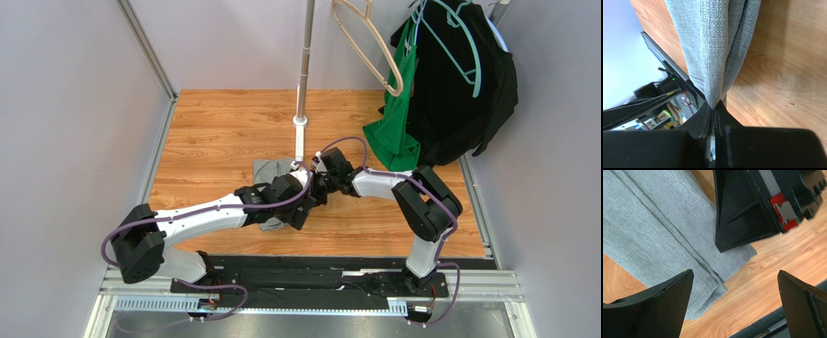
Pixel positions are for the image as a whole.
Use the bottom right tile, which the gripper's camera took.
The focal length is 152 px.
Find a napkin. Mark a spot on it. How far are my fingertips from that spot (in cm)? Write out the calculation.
Where the fingertips would meet: pixel (735, 274), depth ≈ 14.9 cm
Napkin: pixel (655, 229), depth ≈ 19.8 cm
Ahead = object depth - fingertip depth = 19.8 - 14.9 = 4.9 cm
Right of the fingertips ≈ -10.6 cm
Down from the fingertips ≈ -5.3 cm
Straight-line distance = sqrt(ahead^2 + right^2 + down^2) = sqrt(4.9^2 + (-10.6)^2 + (-5.3)^2) = 12.8 cm
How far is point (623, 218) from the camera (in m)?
0.19
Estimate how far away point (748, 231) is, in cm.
12.6
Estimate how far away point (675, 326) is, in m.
0.11
